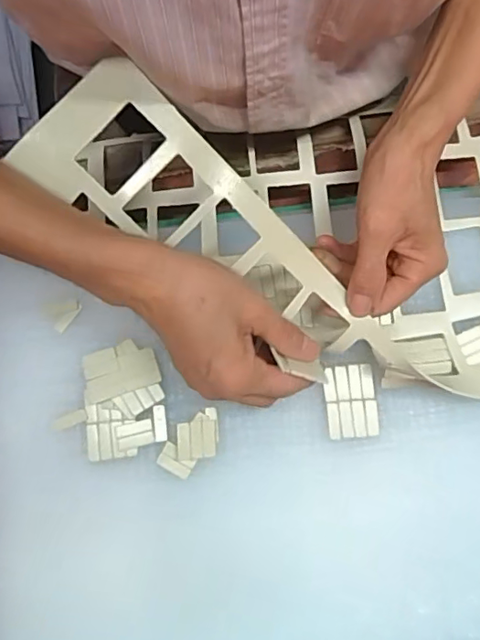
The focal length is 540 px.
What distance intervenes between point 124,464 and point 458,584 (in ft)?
0.867

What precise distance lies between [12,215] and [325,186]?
24.5 cm

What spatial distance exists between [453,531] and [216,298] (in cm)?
26.5

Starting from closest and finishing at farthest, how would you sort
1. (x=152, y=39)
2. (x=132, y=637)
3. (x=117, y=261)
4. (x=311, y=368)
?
(x=152, y=39) → (x=117, y=261) → (x=311, y=368) → (x=132, y=637)

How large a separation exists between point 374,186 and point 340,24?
0.104 metres

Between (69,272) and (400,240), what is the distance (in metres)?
0.212

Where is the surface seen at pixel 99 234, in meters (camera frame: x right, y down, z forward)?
(-0.083, -0.052, 0.323)

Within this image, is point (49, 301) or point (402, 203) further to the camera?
point (49, 301)

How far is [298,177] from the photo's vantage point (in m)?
0.442

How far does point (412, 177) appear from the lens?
339 mm

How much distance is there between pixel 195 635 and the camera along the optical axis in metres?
0.407

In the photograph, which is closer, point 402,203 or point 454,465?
point 402,203

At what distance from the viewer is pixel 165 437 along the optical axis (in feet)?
1.394

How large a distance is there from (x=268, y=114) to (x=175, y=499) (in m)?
0.295

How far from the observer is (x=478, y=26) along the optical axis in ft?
1.111

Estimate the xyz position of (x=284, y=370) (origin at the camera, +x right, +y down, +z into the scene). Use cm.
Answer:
(3.0, 3.2, 35.9)

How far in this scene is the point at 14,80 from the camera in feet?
4.534

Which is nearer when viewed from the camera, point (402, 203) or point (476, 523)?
point (402, 203)

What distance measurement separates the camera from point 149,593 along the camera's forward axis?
16.34 inches

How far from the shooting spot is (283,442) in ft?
1.397

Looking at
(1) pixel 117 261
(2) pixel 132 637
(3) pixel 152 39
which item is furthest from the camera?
(2) pixel 132 637

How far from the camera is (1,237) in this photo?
322 mm

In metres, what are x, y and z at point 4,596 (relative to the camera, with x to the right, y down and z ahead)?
(-0.165, 0.193, 0.409)
